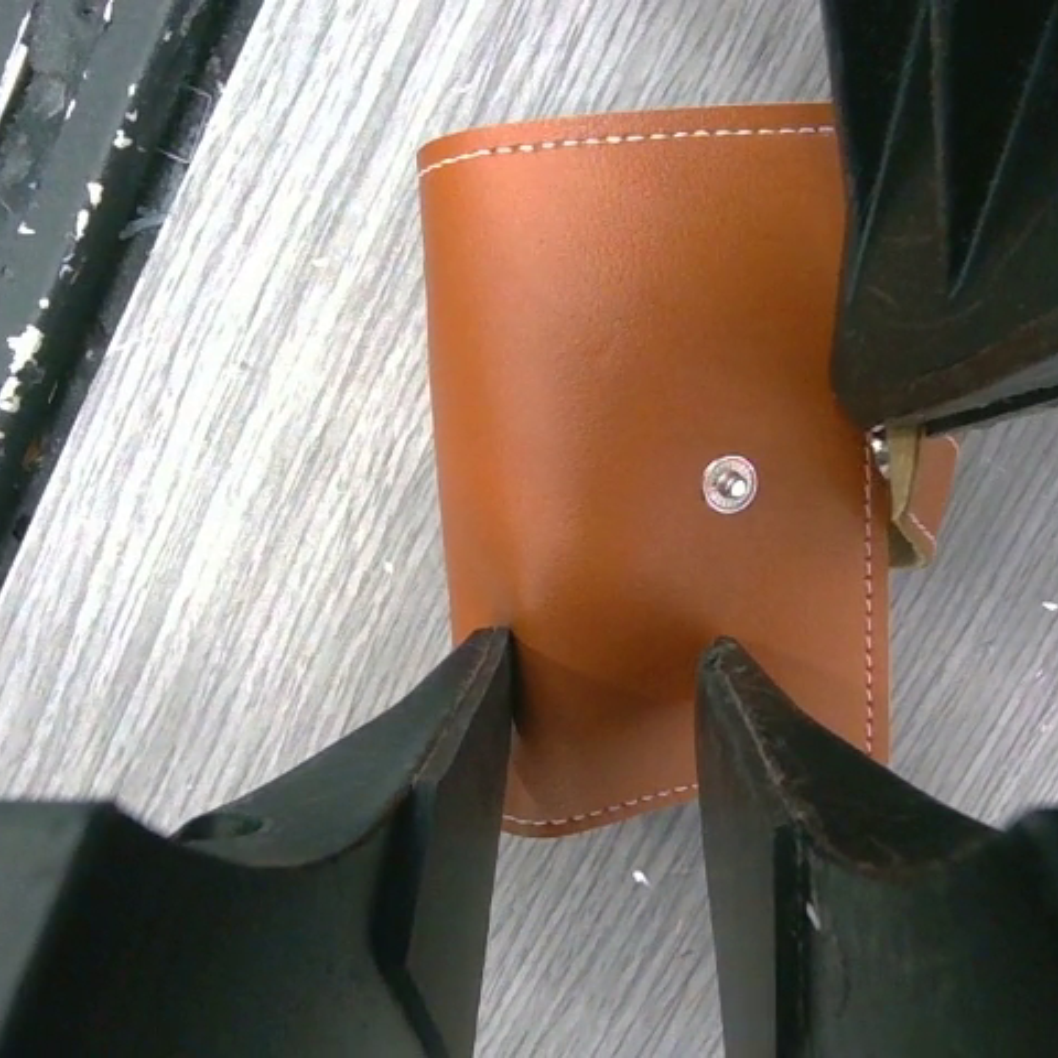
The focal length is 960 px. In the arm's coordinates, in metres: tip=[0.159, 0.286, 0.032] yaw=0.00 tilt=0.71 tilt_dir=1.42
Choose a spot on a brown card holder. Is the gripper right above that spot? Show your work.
Brown card holder: at (629, 230)
Where the gripper would land: (588, 656)
Offset right in the image: about 0.004 m
Offset up in the image: about 0.063 m
Image right, in the arm's axes = (cos(yaw), sin(yaw)) = (cos(0.00), sin(0.00)) = (1.000, 0.000)
Image up, in the arm's axes = (-sin(yaw), cos(yaw)) = (0.000, 1.000)
Move = offset right * image right + offset up * image up = 0.004 * (1.000, 0.000) + 0.063 * (0.000, 1.000) = (0.004, 0.063) m
Target = tip + move = (0.159, 0.286) + (0.004, 0.063) = (0.163, 0.349) m
Distance to move = sqrt(0.004^2 + 0.063^2) = 0.063 m
Lined up (within 0.02 m)? 0.063 >= 0.02, so no
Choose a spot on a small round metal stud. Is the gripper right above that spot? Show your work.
Small round metal stud: at (732, 472)
Where the gripper would land: (588, 656)
Offset right in the image: about 0.019 m
Offset up in the image: about 0.030 m
Image right, in the arm's axes = (cos(yaw), sin(yaw)) = (cos(0.00), sin(0.00)) = (1.000, 0.000)
Image up, in the arm's axes = (-sin(yaw), cos(yaw)) = (0.000, 1.000)
Move = offset right * image right + offset up * image up = 0.019 * (1.000, 0.000) + 0.030 * (0.000, 1.000) = (0.019, 0.030) m
Target = tip + move = (0.159, 0.286) + (0.019, 0.030) = (0.178, 0.316) m
Distance to move = sqrt(0.019^2 + 0.030^2) = 0.036 m
Lined up (within 0.02 m)? 0.036 >= 0.02, so no
